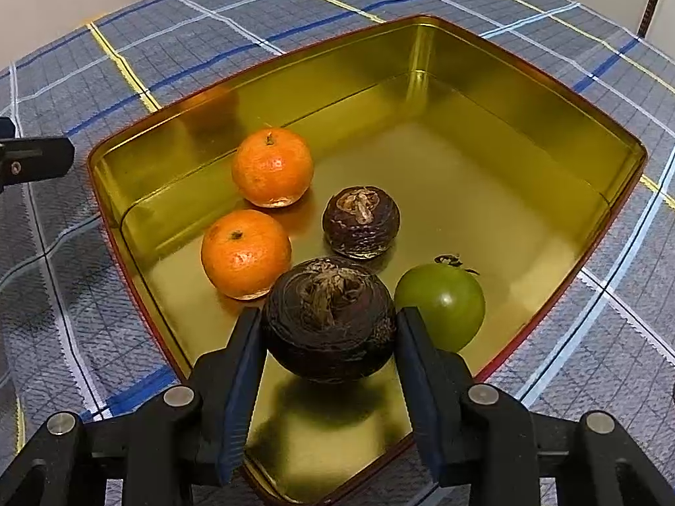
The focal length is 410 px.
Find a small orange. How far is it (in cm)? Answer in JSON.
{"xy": [244, 253], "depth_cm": 15.5}
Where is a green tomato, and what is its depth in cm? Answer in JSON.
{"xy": [446, 295], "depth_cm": 13.6}
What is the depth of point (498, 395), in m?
0.07
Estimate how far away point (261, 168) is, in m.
0.18
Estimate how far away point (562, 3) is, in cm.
43.1
